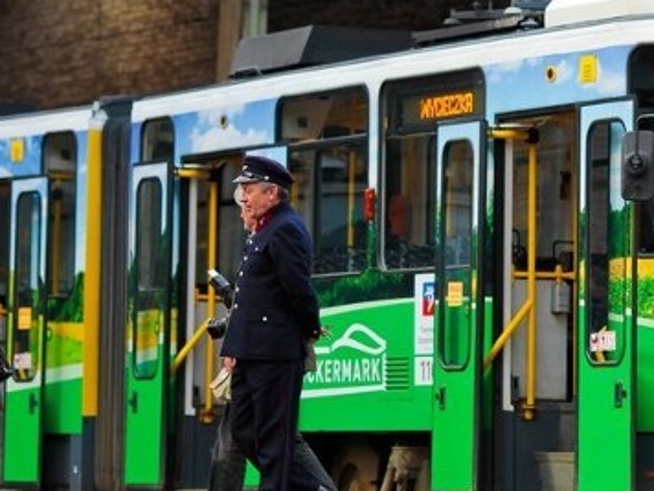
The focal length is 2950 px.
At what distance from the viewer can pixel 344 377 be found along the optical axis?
16.6 m

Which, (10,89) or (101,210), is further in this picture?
(10,89)

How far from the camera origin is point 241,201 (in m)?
13.6

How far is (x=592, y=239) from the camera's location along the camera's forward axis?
14.7 metres

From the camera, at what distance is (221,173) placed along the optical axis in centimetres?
1798

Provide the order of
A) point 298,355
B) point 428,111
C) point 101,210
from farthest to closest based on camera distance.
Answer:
point 101,210
point 428,111
point 298,355

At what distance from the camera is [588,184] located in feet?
48.1

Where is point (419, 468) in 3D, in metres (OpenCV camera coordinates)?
(0.51, 1.21, 16.08)

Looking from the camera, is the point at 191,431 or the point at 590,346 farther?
the point at 191,431

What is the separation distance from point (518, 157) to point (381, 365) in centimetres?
154

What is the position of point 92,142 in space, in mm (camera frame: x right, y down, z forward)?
(-1527, -671, 19278)

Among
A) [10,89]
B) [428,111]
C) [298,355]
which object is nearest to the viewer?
[298,355]

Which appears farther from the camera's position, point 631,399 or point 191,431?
point 191,431

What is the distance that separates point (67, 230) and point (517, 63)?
5.12m

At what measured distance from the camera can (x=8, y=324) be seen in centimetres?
2003

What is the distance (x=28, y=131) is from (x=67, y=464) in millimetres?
2299

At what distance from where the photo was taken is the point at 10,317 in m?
20.0

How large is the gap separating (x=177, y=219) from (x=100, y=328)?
1263 millimetres

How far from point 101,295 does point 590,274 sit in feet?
17.3

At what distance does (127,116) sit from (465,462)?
4815mm

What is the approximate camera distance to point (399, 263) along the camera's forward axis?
52.9 feet

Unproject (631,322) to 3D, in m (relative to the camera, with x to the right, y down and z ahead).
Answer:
(1.49, 0.38, 14.38)

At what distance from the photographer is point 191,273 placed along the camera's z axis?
59.2 ft
